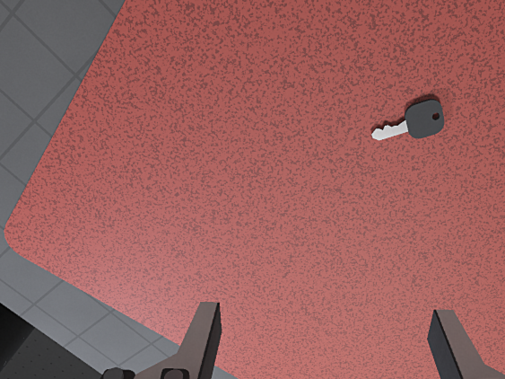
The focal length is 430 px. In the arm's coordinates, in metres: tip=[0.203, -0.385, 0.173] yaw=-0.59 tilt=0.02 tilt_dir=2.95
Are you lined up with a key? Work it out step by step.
Key: at (415, 121)
Where the gripper would land: (318, 166)
Gap right in the image ≈ 0.050 m
Gap up in the image ≈ 0.029 m
Image right, in the arm's axes = (cos(yaw), sin(yaw)) = (cos(-0.59), sin(-0.59)) = (0.831, -0.556)
Image up, in the arm's axes = (-sin(yaw), cos(yaw)) = (0.556, 0.831)
Move = gap right * image right + gap up * image up = 0.050 * (0.831, -0.556) + 0.029 * (0.556, 0.831) = (0.058, -0.004) m
Goal = tip + move = (0.203, -0.385) + (0.058, -0.004) = (0.261, -0.389) m
Length of the move = sqrt(0.058^2 + (-0.004)^2) = 0.058 m
Lined up (within 0.02 m)? 0.058 >= 0.02, so no
